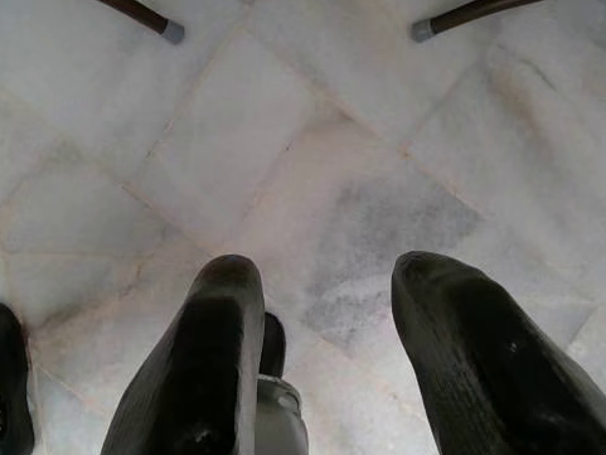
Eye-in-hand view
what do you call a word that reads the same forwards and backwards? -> it's called a palindrome, like "level".
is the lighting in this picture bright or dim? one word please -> dim
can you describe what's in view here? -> the camera is looking down at a pale, marble-like tiled floor with grey and brownish patches. two dark gripper fingers reach in from the bottom, with a dark and grey object partly visible behind the left one and something black at the left edge. at the top, two thin brown legs with grey tips come into view.
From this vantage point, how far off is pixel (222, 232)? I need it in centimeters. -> 64.1 cm
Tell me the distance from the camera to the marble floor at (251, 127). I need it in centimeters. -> 65.9 cm
